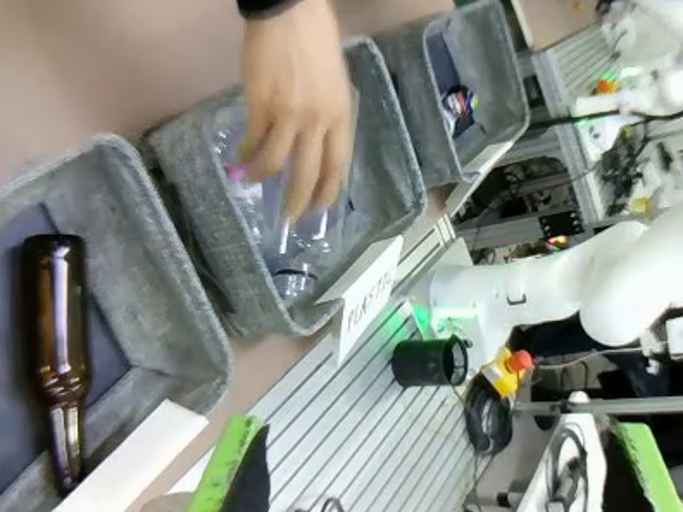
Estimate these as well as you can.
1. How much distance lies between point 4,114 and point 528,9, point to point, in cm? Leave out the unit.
177.3
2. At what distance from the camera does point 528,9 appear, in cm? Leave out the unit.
184.2
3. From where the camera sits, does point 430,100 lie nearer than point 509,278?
yes
